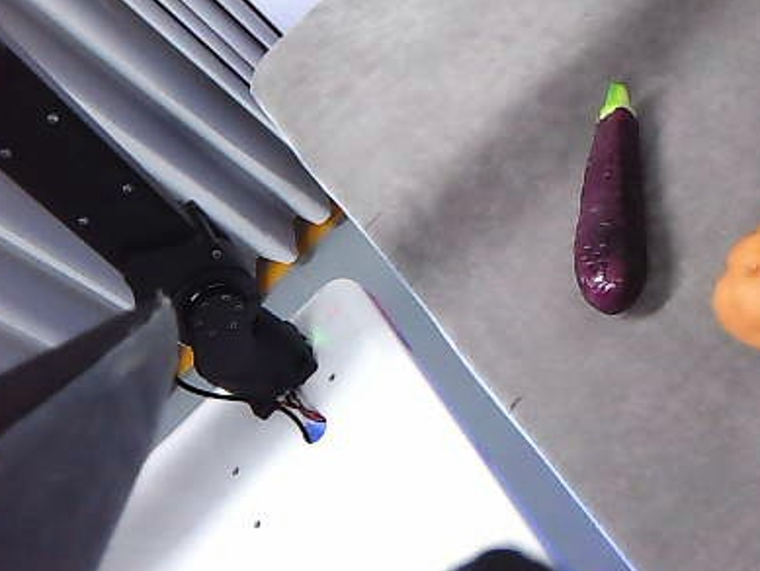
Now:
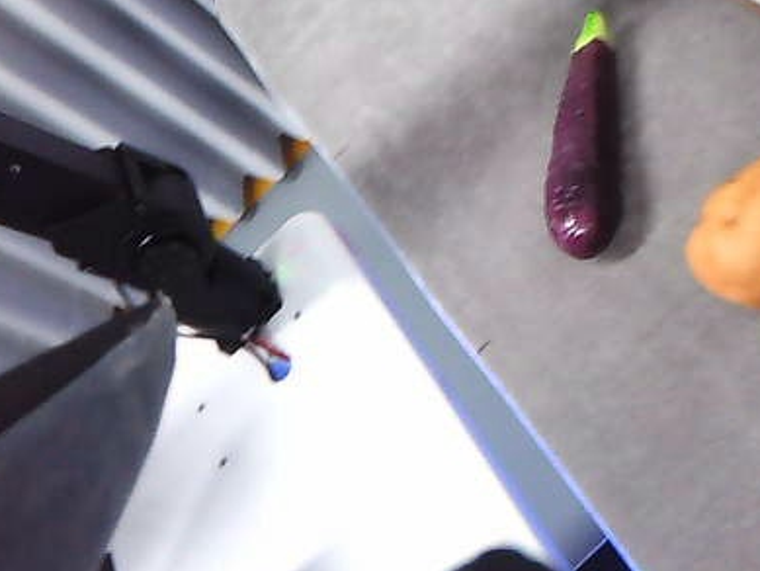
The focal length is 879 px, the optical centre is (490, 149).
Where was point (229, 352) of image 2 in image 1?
[263, 416]
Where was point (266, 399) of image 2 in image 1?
[300, 461]
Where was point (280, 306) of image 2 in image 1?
[315, 368]
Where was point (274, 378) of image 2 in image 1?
[308, 440]
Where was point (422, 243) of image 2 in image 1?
[454, 305]
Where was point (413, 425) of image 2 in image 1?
[447, 479]
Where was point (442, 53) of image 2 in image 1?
[471, 126]
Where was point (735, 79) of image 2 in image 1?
[752, 144]
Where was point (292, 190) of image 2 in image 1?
[310, 275]
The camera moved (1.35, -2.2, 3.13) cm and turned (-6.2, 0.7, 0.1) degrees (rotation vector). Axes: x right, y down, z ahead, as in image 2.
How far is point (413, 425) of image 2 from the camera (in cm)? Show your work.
In image 1: (447, 479)
Lens distortion: small
Corrected for the turn = (447, 479) rotated by (6.2, -0.7, -0.1) degrees = (438, 375)
Disparity in y = 375 - 425 = -50 px
Pixels from centre = 375 - 149 = 226 px
Depth = (focal length × move down - pixels from centre × move ahead) / disparity = (879 × (-2.2) - 226 × 3.13) / (-50) = (-1933.8 - 707.38) / (-50) = -2641.18 / (-50) = 52.8 cm
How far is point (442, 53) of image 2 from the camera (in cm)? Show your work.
In image 1: (471, 126)
Lens distortion: small
Corrected for the turn = (471, 126) rotated by (6.2, -0.7, -0.1) degrees = (460, 30)
Disparity in y = 30 - 53 = -23 px
Pixels from centre = 30 - 149 = -119 px
Depth = (focal length × move down - pixels from centre × move ahead) / disparity = (879 × (-2.2) - (-119) × 3.13) / (-23) = (-1933.8 - (-372.47)) / (-23) = -1561.33 / (-23) = 67.9 cm
